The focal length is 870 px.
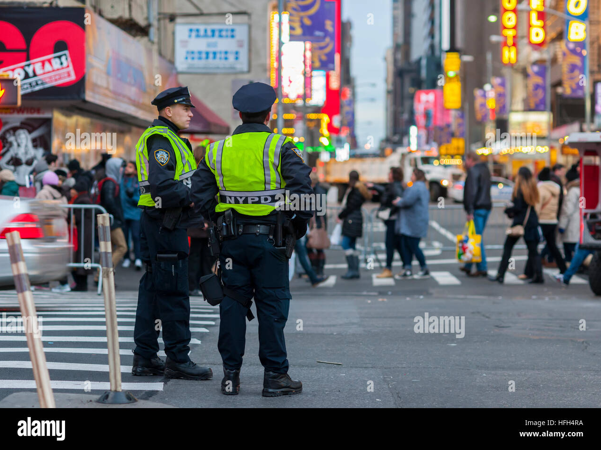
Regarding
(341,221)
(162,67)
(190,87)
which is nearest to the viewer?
(341,221)

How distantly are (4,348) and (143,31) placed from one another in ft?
58.9

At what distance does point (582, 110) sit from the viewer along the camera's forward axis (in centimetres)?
5400

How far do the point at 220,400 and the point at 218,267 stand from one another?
0.90 m

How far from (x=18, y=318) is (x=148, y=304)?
338 centimetres

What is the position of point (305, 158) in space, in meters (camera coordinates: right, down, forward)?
(0.16, -2.10, 27.55)

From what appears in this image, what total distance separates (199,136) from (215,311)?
24.2 metres

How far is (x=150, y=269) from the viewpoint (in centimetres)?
637

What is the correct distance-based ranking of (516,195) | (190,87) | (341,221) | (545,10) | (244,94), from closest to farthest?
(244,94) → (516,195) → (341,221) → (545,10) → (190,87)

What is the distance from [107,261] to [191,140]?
26.0m

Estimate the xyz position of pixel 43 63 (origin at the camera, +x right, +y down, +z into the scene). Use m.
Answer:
(-5.04, -3.17, 17.12)

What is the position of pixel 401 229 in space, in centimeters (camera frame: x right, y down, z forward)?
(174, 7, 1497)

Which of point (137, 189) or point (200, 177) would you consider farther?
point (137, 189)

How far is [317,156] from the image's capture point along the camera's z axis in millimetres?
69313

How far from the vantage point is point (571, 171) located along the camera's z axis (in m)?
15.6

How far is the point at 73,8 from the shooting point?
17.4 metres

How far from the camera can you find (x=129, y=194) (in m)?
14.6

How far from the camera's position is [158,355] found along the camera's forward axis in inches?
290

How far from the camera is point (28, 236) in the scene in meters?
9.41

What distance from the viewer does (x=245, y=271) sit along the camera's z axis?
5.84 m

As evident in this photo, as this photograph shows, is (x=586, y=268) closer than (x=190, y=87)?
Yes

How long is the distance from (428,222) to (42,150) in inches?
320

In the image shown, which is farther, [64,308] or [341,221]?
[341,221]
